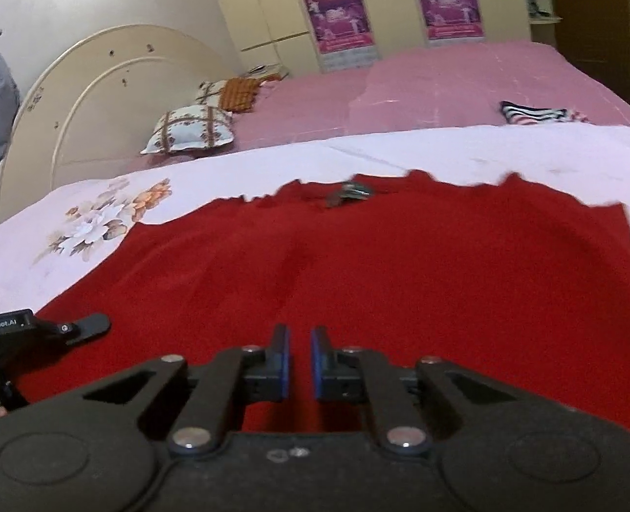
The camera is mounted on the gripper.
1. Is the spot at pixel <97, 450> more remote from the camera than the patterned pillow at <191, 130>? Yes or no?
No
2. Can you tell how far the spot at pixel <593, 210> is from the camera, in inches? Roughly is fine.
8in
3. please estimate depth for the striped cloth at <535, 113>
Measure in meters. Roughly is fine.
0.80m
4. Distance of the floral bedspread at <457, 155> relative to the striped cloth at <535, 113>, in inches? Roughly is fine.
29in
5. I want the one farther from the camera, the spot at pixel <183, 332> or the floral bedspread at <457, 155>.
The floral bedspread at <457, 155>
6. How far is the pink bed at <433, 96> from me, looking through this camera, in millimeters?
1046mm
